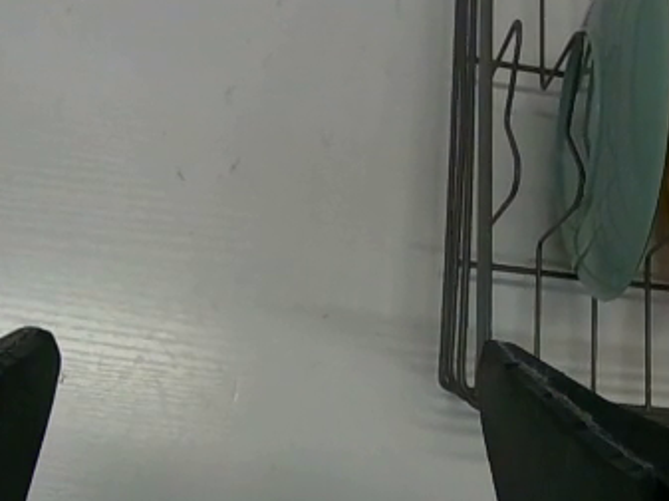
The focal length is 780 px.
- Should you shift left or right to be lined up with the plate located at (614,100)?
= right
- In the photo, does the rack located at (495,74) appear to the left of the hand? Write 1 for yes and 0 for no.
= 0
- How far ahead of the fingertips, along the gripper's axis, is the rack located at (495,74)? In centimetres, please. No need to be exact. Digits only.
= 27
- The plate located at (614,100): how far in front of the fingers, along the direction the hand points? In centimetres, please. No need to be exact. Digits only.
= 16
